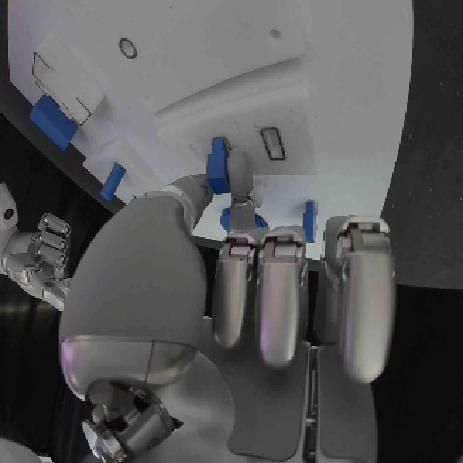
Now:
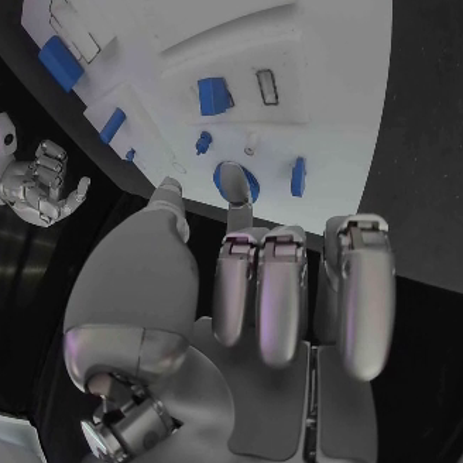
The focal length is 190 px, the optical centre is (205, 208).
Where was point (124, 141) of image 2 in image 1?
[127, 191]
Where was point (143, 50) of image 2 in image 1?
[135, 108]
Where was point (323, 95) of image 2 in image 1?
[334, 144]
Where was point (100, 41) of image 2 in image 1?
[89, 105]
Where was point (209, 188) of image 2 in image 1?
[216, 230]
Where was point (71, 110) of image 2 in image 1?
[71, 159]
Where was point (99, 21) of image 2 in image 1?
[86, 83]
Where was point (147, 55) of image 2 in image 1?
[140, 113]
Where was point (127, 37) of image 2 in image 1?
[118, 96]
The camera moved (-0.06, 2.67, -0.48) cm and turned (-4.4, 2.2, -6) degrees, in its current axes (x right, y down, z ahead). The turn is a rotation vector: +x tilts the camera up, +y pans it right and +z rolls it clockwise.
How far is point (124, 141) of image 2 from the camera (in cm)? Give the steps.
In image 1: (127, 191)
Lens distortion: too large to triangulate
Depth ~ 25.8 cm
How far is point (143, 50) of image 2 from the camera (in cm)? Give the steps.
In image 1: (135, 108)
Lens distortion: too large to triangulate
Depth ~ 13.2 cm
